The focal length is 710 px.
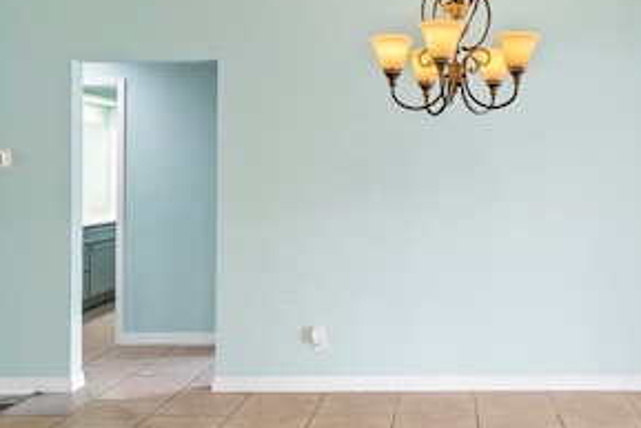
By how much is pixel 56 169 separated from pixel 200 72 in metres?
1.58

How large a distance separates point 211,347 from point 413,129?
2.68 metres

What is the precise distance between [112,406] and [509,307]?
2.45m

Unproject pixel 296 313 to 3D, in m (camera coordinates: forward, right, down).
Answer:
(4.60, -0.12, 0.61)

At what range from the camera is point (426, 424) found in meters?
3.95

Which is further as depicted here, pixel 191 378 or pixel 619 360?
pixel 191 378

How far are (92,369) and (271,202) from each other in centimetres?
197

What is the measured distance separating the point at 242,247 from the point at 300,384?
36.6 inches

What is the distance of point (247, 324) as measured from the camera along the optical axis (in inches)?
184

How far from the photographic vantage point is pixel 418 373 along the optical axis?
177 inches

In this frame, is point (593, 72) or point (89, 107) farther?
point (89, 107)

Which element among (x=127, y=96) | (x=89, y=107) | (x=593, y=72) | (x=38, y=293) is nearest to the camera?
(x=593, y=72)

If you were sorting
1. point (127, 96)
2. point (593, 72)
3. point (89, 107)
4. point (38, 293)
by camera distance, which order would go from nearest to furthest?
1. point (593, 72)
2. point (38, 293)
3. point (127, 96)
4. point (89, 107)

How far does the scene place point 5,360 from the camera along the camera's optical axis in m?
5.01

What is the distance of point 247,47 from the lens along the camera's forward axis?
14.9 feet

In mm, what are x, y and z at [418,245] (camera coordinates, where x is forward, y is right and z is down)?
(4424, 622, 191)

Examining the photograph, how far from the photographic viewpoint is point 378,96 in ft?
14.4

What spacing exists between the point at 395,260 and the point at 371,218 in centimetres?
30

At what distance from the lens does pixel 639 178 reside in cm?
414

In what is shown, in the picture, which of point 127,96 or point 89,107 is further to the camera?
point 89,107

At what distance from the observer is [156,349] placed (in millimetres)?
6054

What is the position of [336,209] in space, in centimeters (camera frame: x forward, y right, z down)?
(451, 12, -3)

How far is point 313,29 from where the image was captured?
14.6 ft
